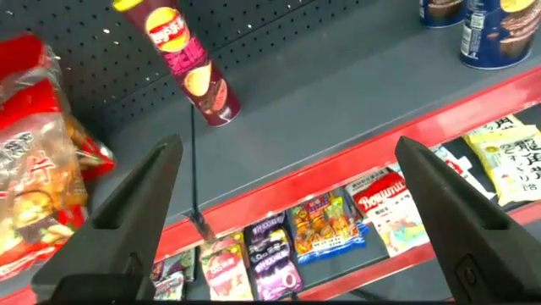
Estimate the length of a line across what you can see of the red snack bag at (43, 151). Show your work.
Actual span ≈ 27.3 cm
Opposite edges: (43, 80), (43, 258)
Span in pixels = 258 - 80 = 178 px
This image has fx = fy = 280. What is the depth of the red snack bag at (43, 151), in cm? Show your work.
Depth = focal length * actual span / span in pixels = 280 * 27.3 / 178 = 42.9 cm
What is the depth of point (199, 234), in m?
0.357
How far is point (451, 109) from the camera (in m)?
0.305
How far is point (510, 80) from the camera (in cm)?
29.4
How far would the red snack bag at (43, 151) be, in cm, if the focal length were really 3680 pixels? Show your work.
Depth = focal length * actual span / span in pixels = 3680 * 27.3 / 178 = 564.4 cm
